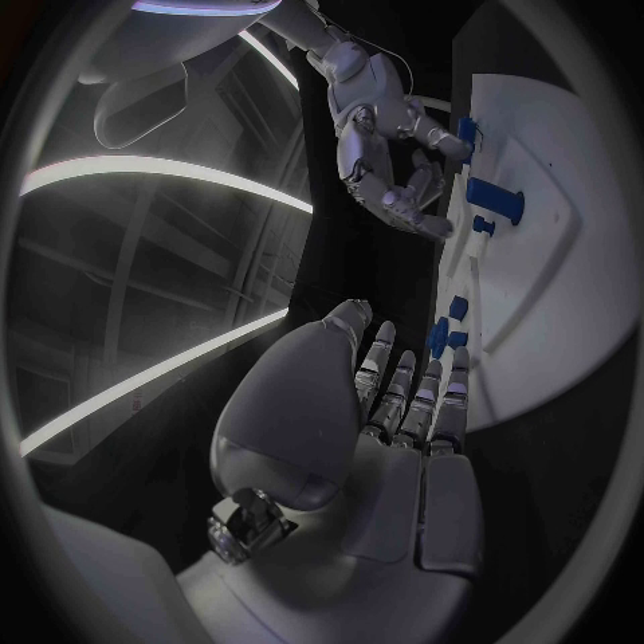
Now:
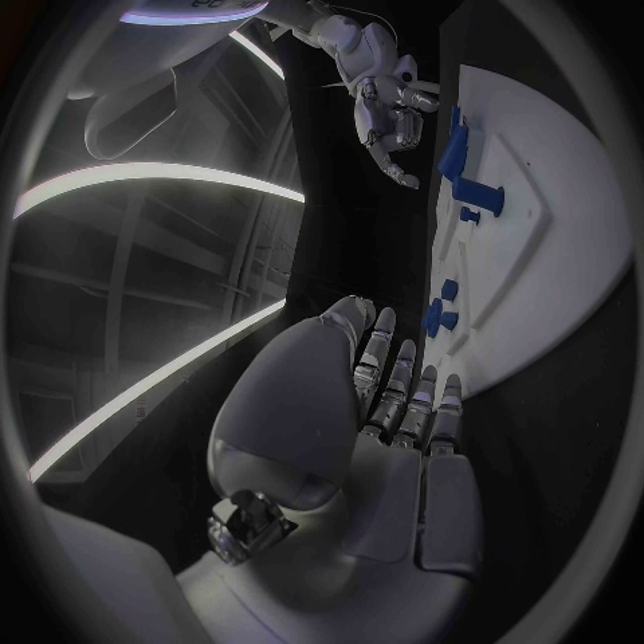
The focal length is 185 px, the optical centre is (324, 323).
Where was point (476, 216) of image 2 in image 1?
[491, 227]
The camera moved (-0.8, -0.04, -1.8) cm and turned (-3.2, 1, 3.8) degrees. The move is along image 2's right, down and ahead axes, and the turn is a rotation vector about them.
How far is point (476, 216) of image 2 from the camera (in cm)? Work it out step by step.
In image 1: (491, 227)
Lens distortion: too large to triangulate
Depth by eye ≈ 12.4 cm
